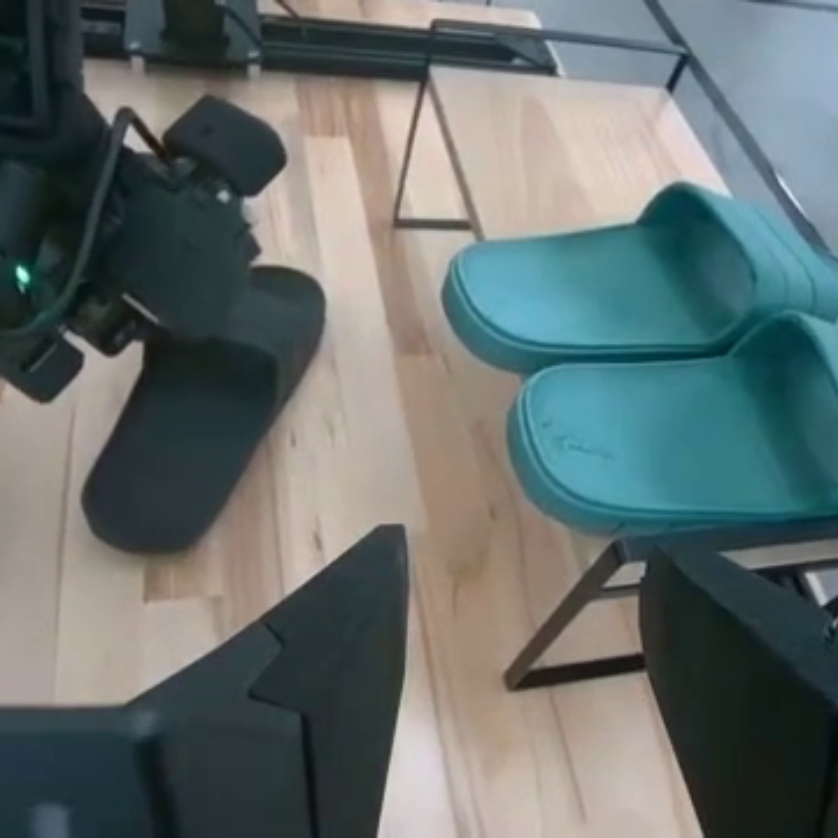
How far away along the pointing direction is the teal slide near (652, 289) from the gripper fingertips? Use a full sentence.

Moving straight along its axis, the tool tip reaches the level of the teal slide near (652, 289) after 317mm.

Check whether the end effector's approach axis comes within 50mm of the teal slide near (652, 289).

no

